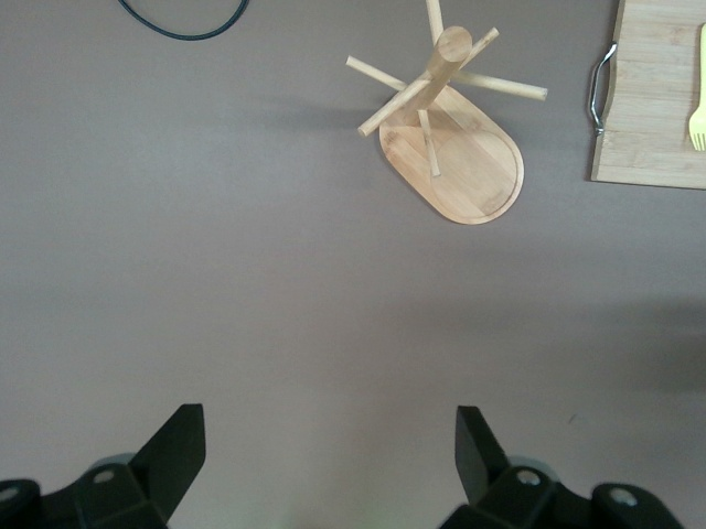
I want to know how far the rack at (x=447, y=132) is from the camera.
58.2 cm
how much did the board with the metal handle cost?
Can't tell from the photo
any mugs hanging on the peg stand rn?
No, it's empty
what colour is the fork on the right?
Pale yellow
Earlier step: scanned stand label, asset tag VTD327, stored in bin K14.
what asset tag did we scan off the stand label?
VTD327
